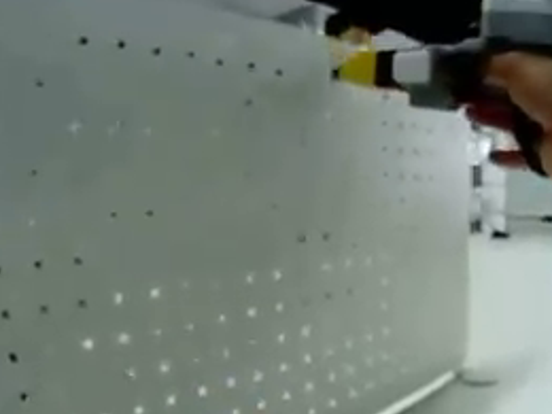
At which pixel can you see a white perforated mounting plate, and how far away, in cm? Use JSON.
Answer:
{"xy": [130, 228], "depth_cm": 27.9}

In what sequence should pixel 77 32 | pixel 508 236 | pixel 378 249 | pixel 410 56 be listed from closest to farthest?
1. pixel 77 32
2. pixel 410 56
3. pixel 378 249
4. pixel 508 236

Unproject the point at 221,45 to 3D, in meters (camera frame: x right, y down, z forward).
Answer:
(-0.044, -0.114, 0.312)

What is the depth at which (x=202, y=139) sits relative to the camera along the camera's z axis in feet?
1.011

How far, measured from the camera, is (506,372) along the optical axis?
1.643ft

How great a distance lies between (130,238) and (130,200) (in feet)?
0.077

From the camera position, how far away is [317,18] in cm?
285.1

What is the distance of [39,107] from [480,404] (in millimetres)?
495

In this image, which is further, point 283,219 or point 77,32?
point 283,219

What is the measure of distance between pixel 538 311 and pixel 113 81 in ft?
2.651

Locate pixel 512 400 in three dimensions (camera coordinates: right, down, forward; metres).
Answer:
(0.252, 0.221, 0.422)

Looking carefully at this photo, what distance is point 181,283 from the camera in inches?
11.86

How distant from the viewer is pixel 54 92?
244 millimetres

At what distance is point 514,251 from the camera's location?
1.462m

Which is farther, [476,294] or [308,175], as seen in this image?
[476,294]

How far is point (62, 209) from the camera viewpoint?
0.828 ft

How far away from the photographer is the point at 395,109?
0.430m

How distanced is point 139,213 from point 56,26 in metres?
0.129
